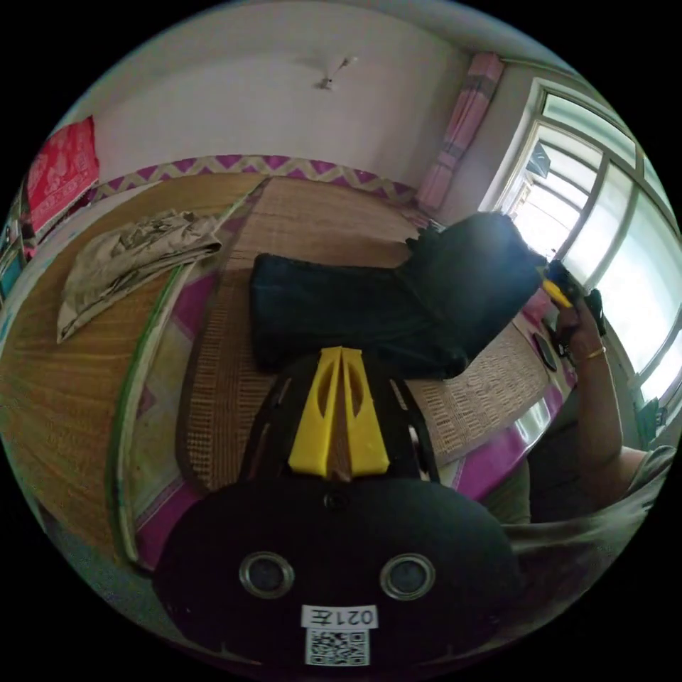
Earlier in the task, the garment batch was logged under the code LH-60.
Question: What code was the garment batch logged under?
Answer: LH-60

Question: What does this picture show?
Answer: A fisheye view from a gripper with yellow jaws shows dark trousers being handled on a woven mat, with a crumpled khaki garment to the left and bright glass panes to the right.

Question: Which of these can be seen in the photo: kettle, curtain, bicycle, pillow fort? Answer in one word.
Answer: Curtain

Question: Camera distance of the folded blue denim jeans at x=333, y=313 (inches)? Just the number.
Answer: 12

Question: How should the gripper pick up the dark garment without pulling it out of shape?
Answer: Pinch an edge and lift gently.

Question: Is the point at x=384, y=190 nearer to the camera than the point at x=381, y=429, or the other way round?
Answer: point at x=381, y=429

